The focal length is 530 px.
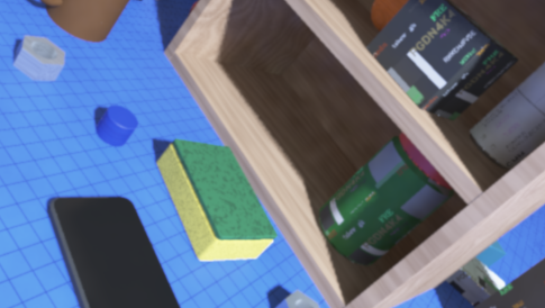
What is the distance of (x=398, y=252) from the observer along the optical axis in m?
0.644

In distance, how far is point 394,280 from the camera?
46.8cm

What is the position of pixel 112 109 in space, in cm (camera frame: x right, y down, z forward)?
(-14.2, -3.9, 46.0)

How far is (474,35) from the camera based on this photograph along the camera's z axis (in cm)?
46.7

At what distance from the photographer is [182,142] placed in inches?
18.69

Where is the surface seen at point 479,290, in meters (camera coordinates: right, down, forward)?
(0.261, 0.171, 0.699)

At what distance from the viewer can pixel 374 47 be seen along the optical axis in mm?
533

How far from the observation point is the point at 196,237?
437 mm

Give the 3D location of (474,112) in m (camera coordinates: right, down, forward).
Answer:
(0.244, -0.051, 0.651)

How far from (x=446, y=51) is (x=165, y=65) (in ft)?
1.072

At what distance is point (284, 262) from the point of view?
51.0 cm

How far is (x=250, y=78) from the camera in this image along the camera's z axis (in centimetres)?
73.4

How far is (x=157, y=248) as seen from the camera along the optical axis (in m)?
0.414
